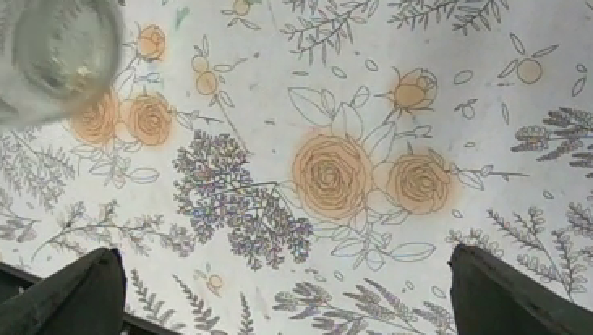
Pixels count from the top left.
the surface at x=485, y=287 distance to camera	122 mm.
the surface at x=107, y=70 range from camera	369 mm.
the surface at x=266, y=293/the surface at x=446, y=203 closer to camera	The surface at x=446, y=203.
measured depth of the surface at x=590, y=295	273 mm.
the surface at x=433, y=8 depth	280 mm.
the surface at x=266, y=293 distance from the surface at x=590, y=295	151 mm.
